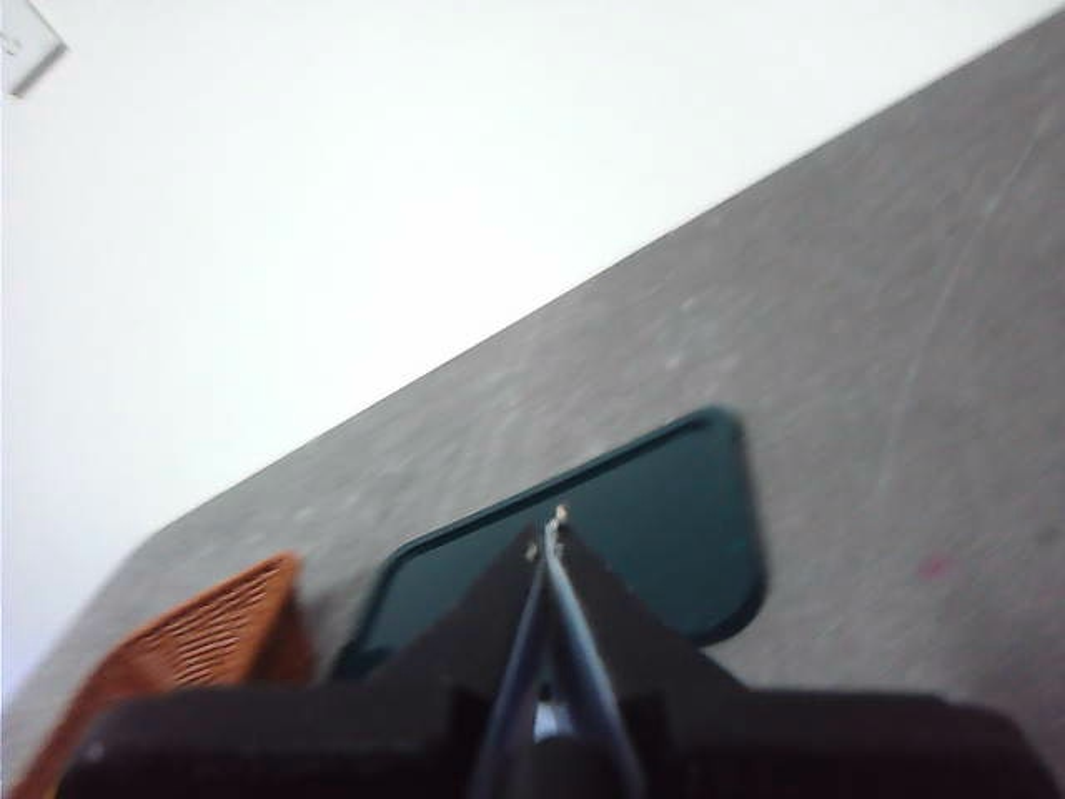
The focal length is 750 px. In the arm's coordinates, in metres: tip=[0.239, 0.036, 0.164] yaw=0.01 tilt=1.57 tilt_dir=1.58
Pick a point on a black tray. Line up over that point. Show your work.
Black tray: pixel (666, 516)
Spot straight below the gripper: below the image
Gap right in the image ≈ -0.013 m
Gap up in the image ≈ 0.228 m
Image right, in the arm's axes = (cos(yaw), sin(yaw)) = (cos(0.01), sin(0.01)) = (1.000, 0.010)
Image up, in the arm's axes = (-sin(yaw), cos(yaw)) = (-0.010, 1.000)
Move = gap right · image right + gap up · image up = -0.013 · (1.000, 0.010) + 0.228 · (-0.010, 1.000) = (-0.015, 0.228) m
New position = tip + move = (0.239, 0.036) + (-0.015, 0.228) = (0.224, 0.264) m
Length of the move = √((-0.015)² + 0.228²) = 0.228 m
Lined up before moving (within 0.02 m)? 0.228 ≥ 0.02, so no
